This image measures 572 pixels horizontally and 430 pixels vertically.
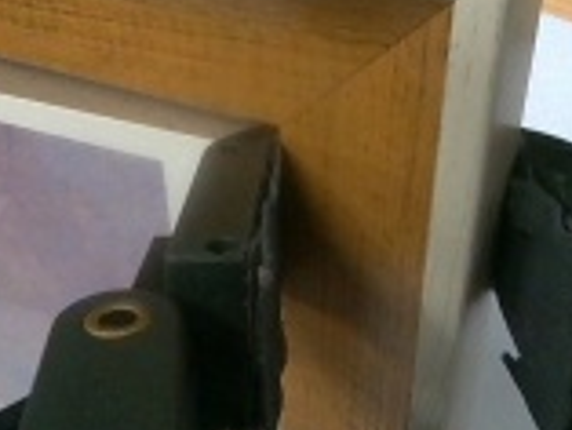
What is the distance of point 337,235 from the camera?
3.63 inches

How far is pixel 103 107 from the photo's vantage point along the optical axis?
0.349 feet

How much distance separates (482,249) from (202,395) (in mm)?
37

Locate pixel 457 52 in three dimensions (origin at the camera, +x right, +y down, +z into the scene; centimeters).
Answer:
(1.6, -1.6, 7.4)

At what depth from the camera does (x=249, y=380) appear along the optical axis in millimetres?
75

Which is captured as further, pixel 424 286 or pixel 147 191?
pixel 147 191

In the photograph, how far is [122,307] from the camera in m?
0.070

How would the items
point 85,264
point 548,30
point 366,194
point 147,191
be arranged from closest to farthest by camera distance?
point 366,194 < point 147,191 < point 85,264 < point 548,30

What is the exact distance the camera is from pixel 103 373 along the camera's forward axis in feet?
0.206

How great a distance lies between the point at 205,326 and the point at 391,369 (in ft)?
0.102

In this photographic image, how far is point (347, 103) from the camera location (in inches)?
3.31

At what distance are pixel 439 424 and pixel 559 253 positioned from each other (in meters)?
0.029

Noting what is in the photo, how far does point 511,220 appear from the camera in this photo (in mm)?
93

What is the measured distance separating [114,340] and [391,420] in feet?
0.148

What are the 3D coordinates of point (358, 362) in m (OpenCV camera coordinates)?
(0.009, 0.018, 0.098)

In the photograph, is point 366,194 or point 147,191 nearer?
point 366,194

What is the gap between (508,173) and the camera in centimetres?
9.3

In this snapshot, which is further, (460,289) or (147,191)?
(147,191)

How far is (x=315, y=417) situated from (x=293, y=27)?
5.2 centimetres

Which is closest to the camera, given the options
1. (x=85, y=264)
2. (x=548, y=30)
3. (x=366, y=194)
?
(x=366, y=194)

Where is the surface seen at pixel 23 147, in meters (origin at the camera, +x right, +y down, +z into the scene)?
(-0.041, -0.011, 0.123)

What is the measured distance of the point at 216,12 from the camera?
8.8cm
